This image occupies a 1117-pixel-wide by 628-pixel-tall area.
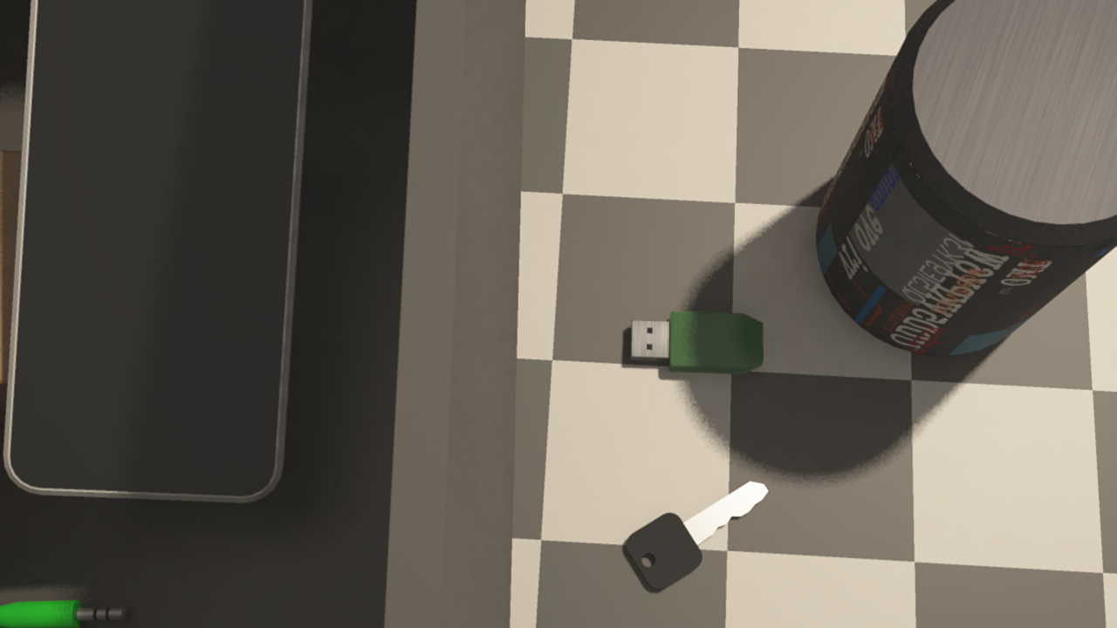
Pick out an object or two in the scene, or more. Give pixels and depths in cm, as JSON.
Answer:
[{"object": "can", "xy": [977, 174], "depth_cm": 31.0}]

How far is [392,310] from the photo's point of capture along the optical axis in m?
0.41

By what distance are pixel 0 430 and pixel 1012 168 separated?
0.989 feet

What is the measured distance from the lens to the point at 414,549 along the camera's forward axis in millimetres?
177

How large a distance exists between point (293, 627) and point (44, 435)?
0.09 m

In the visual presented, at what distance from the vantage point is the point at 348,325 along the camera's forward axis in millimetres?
412

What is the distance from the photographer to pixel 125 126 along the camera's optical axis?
0.34 m

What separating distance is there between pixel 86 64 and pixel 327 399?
12.2 centimetres

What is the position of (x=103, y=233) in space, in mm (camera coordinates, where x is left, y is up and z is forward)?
(119, 21, 344)

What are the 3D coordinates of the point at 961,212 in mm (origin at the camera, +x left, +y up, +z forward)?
(-95, 24, 312)

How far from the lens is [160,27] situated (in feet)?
1.13

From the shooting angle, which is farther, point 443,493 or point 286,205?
point 286,205

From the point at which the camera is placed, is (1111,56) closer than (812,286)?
Yes

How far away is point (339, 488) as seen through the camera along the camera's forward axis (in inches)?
15.65

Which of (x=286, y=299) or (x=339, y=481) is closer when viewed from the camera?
(x=286, y=299)

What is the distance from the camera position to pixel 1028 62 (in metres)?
0.32

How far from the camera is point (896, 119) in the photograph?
0.32 meters

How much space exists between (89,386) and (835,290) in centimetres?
22.0
